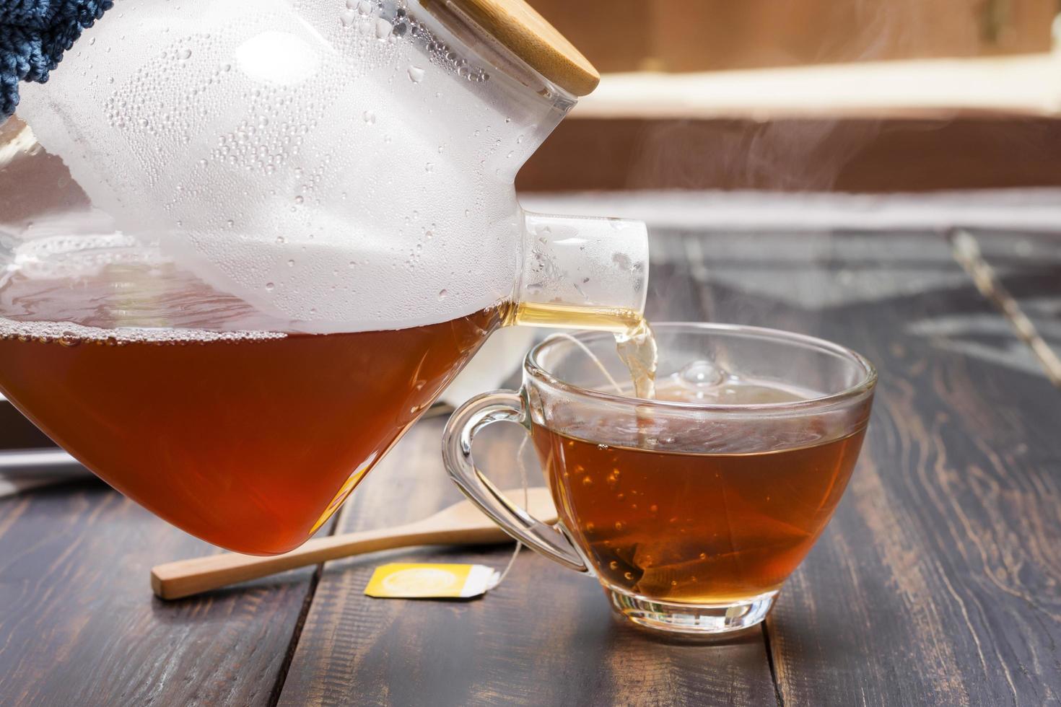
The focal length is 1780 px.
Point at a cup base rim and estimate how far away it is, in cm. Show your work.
Pixel: (692, 612)
Opposite edges: (611, 604), (769, 612)
Span in pixels = √((769 - 611)² + (612 - 604)²) = 158 px
Actual span ≈ 4.3 cm
Depth = focal length · actual span / span in pixels = 1780 · 4.3 / 158 = 48.4 cm
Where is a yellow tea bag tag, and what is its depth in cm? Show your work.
Pixel: (431, 581)
Opposite edges: (368, 582), (499, 578)
Span in pixels = √((499 - 368)² + (582 - 578)²) = 131 px
Actual span ≈ 3.8 cm
Depth = focal length · actual span / span in pixels = 1780 · 3.8 / 131 = 51.6 cm
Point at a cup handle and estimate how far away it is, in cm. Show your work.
Pixel: (487, 490)
Opposite edges: (462, 405), (578, 571)
Span in pixels = √((578 - 462)² + (571 - 405)²) = 203 px
Actual span ≈ 5.6 cm
Depth = focal length · actual span / span in pixels = 1780 · 5.6 / 203 = 49.1 cm
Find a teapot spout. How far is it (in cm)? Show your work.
Pixel: (582, 273)
Opposite edges: (518, 283), (647, 265)
Span in pixels = √((647 - 518)² + (283 - 265)²) = 130 px
Actual span ≈ 3.4 cm
Depth = focal length · actual span / span in pixels = 1780 · 3.4 / 130 = 46.6 cm
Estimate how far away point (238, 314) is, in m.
0.434
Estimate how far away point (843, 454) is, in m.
0.472
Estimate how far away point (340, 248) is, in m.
0.433
